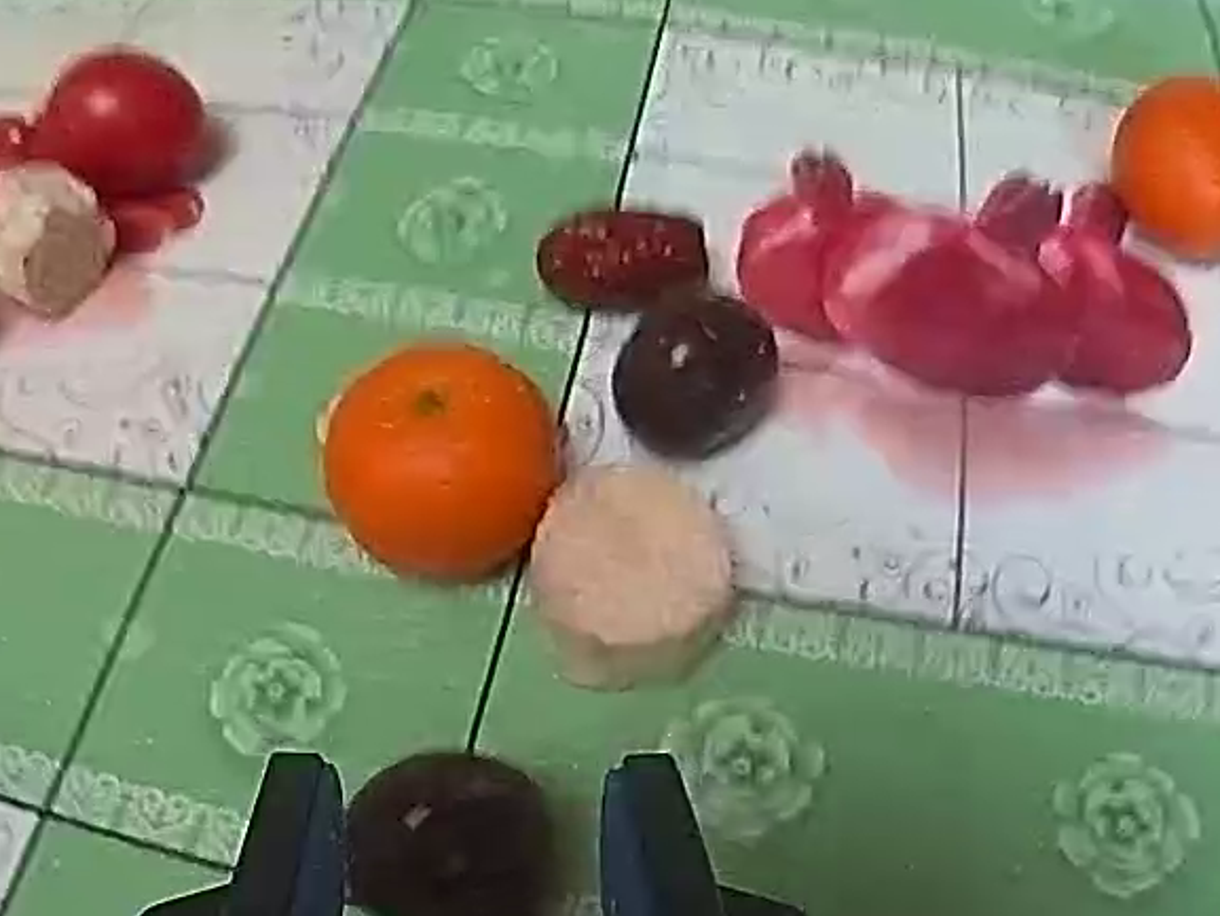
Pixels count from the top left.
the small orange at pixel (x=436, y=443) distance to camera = 182 millimetres
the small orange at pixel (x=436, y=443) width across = 34 millimetres
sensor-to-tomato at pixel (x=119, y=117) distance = 241 millimetres
